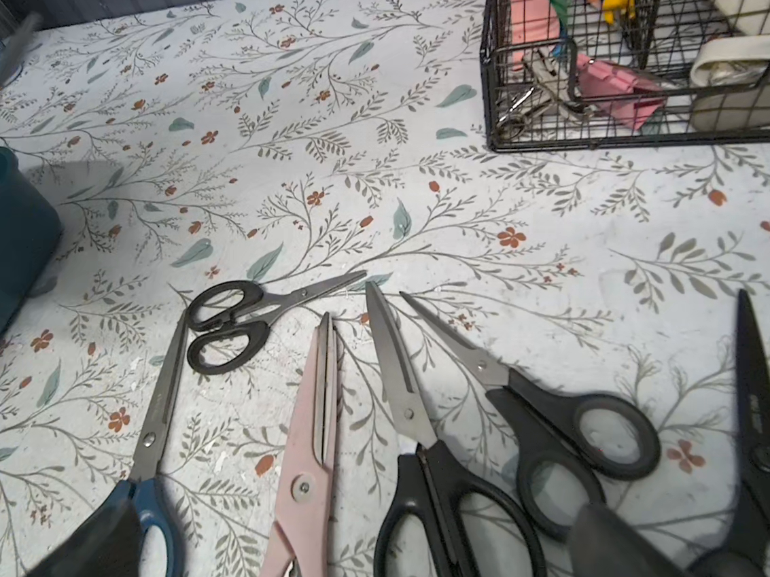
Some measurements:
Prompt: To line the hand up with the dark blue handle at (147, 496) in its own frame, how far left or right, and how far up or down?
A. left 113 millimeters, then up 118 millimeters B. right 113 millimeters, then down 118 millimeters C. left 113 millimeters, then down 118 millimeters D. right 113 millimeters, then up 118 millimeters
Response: C

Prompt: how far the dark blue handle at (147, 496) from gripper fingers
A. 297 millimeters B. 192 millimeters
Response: B

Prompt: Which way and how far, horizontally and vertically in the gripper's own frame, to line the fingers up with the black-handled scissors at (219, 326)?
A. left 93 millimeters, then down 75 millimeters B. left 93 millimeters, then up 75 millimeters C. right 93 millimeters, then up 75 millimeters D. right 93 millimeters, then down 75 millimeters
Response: A

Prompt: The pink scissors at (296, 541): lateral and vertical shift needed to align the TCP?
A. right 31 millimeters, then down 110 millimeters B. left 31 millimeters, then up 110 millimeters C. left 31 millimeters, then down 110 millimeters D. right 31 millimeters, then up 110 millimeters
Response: C

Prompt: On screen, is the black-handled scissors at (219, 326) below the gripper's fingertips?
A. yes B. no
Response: B

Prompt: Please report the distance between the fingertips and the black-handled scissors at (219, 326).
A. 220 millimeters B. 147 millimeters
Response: A

